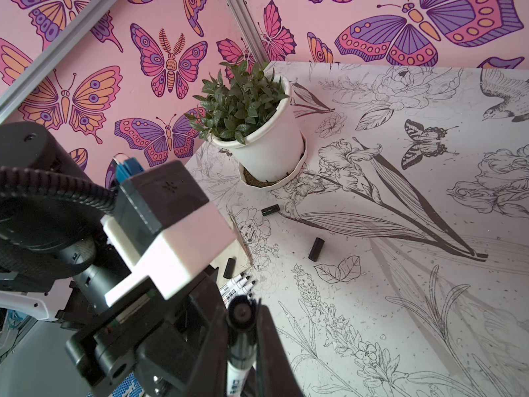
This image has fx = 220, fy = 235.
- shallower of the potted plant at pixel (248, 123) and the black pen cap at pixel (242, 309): black pen cap
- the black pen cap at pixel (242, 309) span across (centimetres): 1.0
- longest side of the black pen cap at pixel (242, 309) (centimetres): 2.7
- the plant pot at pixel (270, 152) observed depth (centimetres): 40.1
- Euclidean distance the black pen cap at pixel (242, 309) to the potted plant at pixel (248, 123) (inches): 13.2
